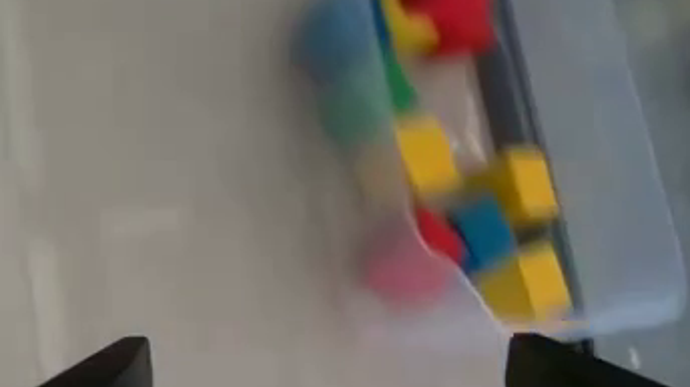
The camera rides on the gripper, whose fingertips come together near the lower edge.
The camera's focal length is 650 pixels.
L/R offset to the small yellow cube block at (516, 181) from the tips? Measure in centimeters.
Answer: right 11.1cm
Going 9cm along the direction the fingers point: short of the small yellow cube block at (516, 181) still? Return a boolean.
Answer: true
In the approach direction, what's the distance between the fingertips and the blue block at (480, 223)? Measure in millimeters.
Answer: about 190mm
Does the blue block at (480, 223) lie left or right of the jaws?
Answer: right
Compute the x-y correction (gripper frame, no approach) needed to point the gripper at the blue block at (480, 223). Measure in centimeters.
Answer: right 8.6cm, down 3.1cm
